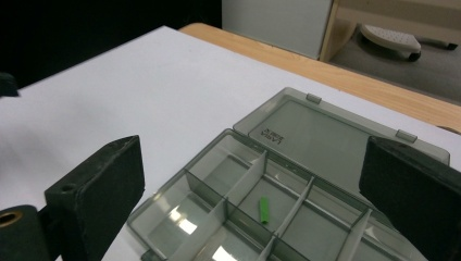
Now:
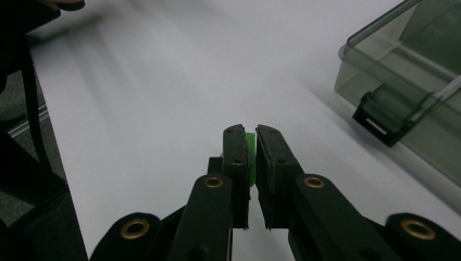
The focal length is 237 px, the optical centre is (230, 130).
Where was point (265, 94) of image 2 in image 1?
hidden
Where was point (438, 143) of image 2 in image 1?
out of view
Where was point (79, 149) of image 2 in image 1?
out of view
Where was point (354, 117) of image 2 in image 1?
out of view
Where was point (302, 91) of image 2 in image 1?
[120, 244]
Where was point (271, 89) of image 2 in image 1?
hidden
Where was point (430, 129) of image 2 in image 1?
out of view
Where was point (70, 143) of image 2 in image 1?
out of view
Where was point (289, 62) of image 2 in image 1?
hidden
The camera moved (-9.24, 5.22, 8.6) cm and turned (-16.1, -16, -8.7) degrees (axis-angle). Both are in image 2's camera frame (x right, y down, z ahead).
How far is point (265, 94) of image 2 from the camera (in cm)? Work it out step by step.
Same point in image 1: hidden, so can't triangulate
Depth ~ 16.7 cm
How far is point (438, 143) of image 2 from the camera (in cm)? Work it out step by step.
Same point in image 1: out of view, so can't triangulate
Depth ~ 10.9 cm
